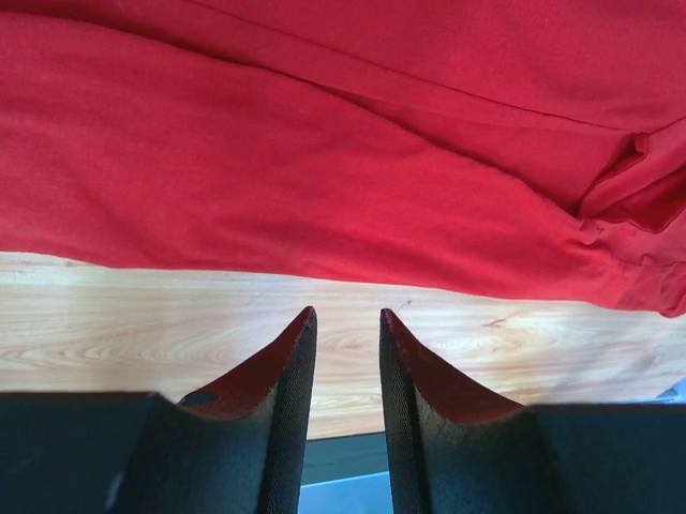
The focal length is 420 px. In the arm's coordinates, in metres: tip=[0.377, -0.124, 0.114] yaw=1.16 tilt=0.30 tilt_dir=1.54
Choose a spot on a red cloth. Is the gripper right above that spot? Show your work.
Red cloth: at (475, 147)
Going straight down, the gripper lands at: (296, 175)
Error right in the image ≈ 0.103 m
Error up in the image ≈ 0.002 m
Image right, in the arm's axes = (cos(yaw), sin(yaw)) = (cos(1.16), sin(1.16)) = (0.399, 0.917)
Image up, in the arm's axes = (-sin(yaw), cos(yaw)) = (-0.917, 0.399)
Move = error right × image right + error up × image up = 0.103 × (0.399, 0.917) + 0.002 × (-0.917, 0.399) = (0.039, 0.095) m
Target = tip + move = (0.377, -0.124) + (0.039, 0.095) = (0.416, -0.029) m
Length of the move = √(0.039² + 0.095²) = 0.103 m
Lined up (within 0.02 m)? 0.103 ≥ 0.02, so no
